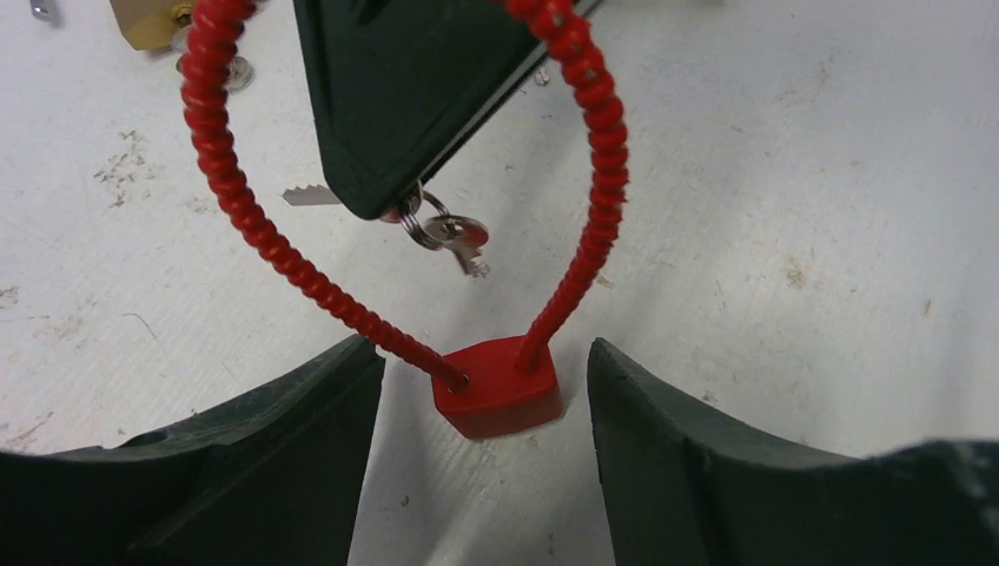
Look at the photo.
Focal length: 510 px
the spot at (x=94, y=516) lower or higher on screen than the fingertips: Lower.
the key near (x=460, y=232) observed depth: 10.7 cm.
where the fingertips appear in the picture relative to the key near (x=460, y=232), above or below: Below.
